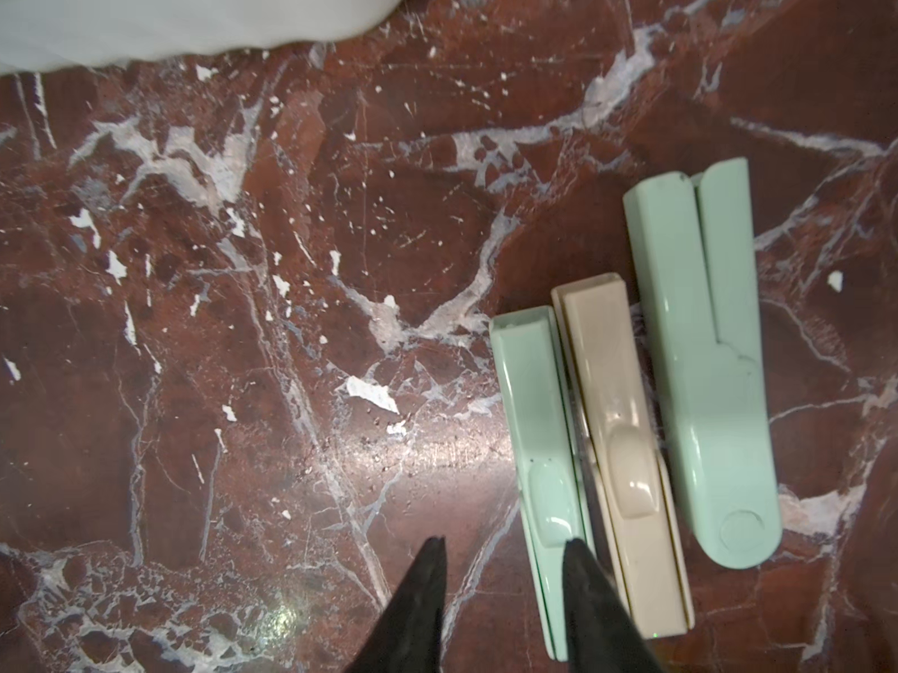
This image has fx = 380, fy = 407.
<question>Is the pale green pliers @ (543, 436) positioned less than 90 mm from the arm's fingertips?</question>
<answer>Yes.</answer>
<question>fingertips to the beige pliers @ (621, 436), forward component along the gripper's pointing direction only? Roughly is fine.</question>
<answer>~48 mm.</answer>
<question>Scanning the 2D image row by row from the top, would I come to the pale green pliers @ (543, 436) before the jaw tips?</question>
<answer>Yes.</answer>
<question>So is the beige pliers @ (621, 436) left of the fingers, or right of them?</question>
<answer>Right.</answer>
